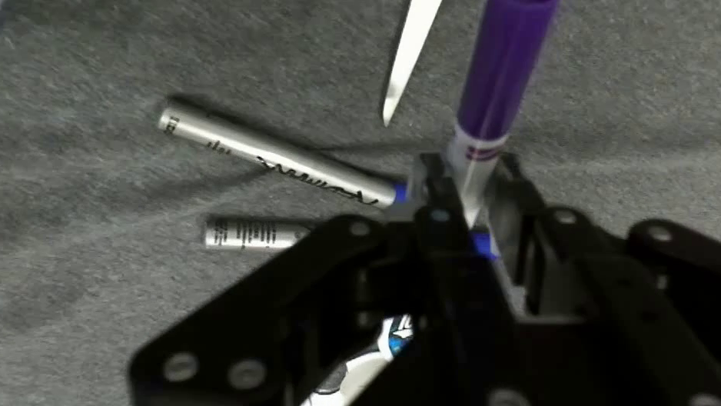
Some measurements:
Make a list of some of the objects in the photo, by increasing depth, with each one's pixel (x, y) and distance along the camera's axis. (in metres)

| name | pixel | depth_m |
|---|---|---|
| silver marker | [220, 135] | 0.252 |
| silver marker | [219, 233] | 0.277 |

